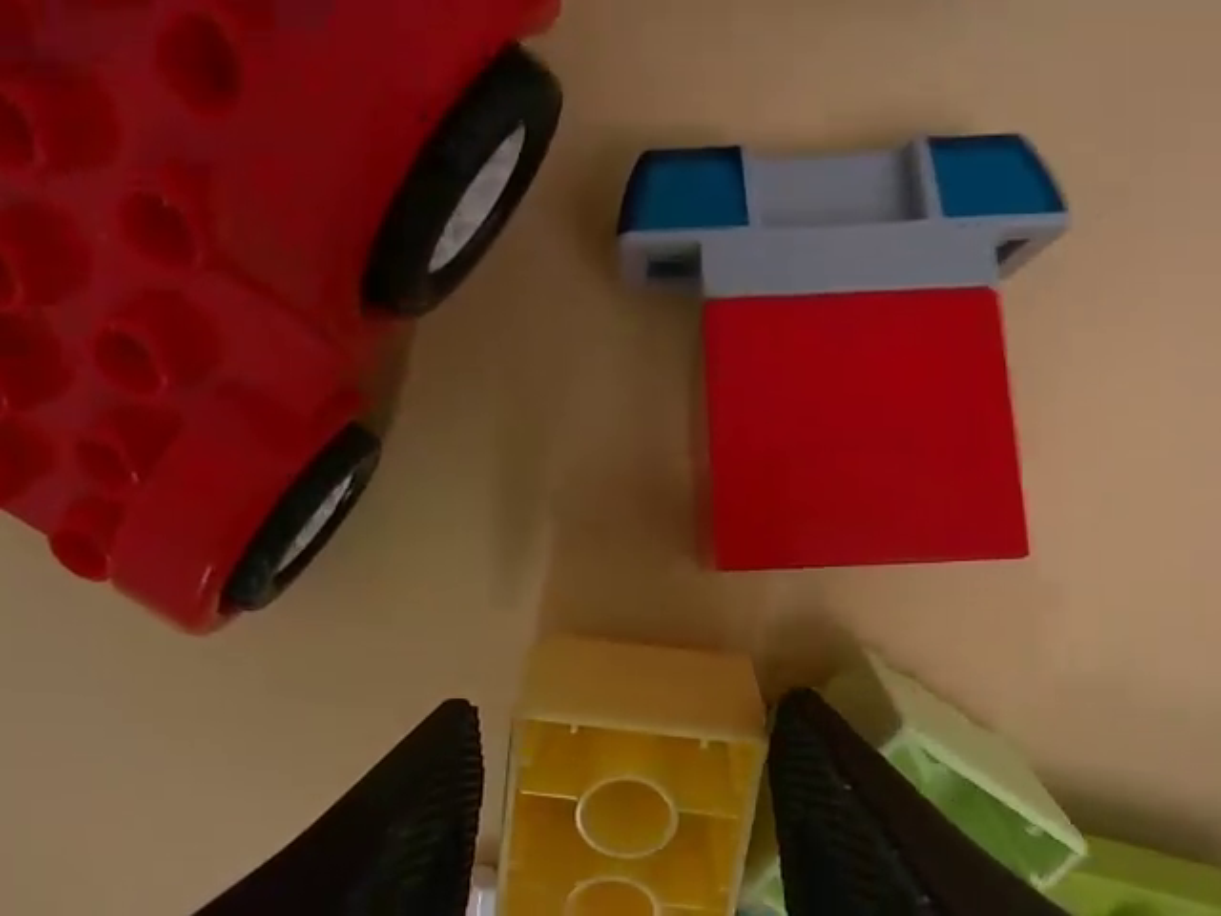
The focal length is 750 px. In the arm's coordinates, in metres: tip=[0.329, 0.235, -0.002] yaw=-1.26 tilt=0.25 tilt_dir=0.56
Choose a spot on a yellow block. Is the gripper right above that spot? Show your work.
Yellow block: pixel (630, 819)
Where the gripper would land: (630, 735)
Error right in the picture ~ -0.001 m
Error up in the picture ~ -0.012 m
Picture right, in the arm's axes = (cos(yaw), sin(yaw)) = (cos(-1.26), sin(-1.26)) = (0.306, -0.952)
Picture up, in the arm's axes = (-sin(yaw), cos(yaw)) = (0.952, 0.306)
Move = error right * picture right + error up * picture up = -0.001 * (0.306, -0.952) + (-0.012) * (0.952, 0.306) = (-0.012, -0.003) m
Goal = tip + move = (0.329, 0.235) + (-0.012, -0.003) = (0.317, 0.232) m
Distance to move = sqrt((-0.012)**2 + (-0.003)**2) = 0.012 m
Lined up (within 0.02 m)? 0.012 < 0.02, so yes
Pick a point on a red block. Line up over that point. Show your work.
Red block: pixel (869, 430)
Where the gripper would land: (630, 735)
Error right in the picture ~ 0.025 m
Error up in the picture ~ 0.040 m
Picture right, in the arm's axes = (cos(yaw), sin(yaw)) = (cos(-1.26), sin(-1.26)) = (0.306, -0.952)
Picture up, in the arm's axes = (-sin(yaw), cos(yaw)) = (0.952, 0.306)
Move = error right * picture right + error up * picture up = 0.025 * (0.306, -0.952) + 0.040 * (0.952, 0.306) = (0.046, -0.012) m
Goal = tip + move = (0.329, 0.235) + (0.046, -0.012) = (0.375, 0.223) m
Distance to move = sqrt(0.046**2 + (-0.012)**2) = 0.048 m
Lined up before moving (within 0.02 m)? 0.048 >= 0.02, so no
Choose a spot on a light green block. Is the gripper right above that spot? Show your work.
Light green block: pixel (964, 773)
Where the gripper would land: (630, 735)
Error right in the picture ~ 0.041 m
Error up in the picture ~ -0.003 m
Picture right, in the arm's axes = (cos(yaw), sin(yaw)) = (cos(-1.26), sin(-1.26)) = (0.306, -0.952)
Picture up, in the arm's axes = (-sin(yaw), cos(yaw)) = (0.952, 0.306)
Move = error right * picture right + error up * picture up = 0.041 * (0.306, -0.952) + (-0.003) * (0.952, 0.306) = (0.010, -0.040) m
Goal = tip + move = (0.329, 0.235) + (0.010, -0.040) = (0.339, 0.195) m
Distance to move = sqrt(0.010**2 + (-0.040)**2) = 0.041 m
Lined up (within 0.02 m)? 0.041 >= 0.02, so no
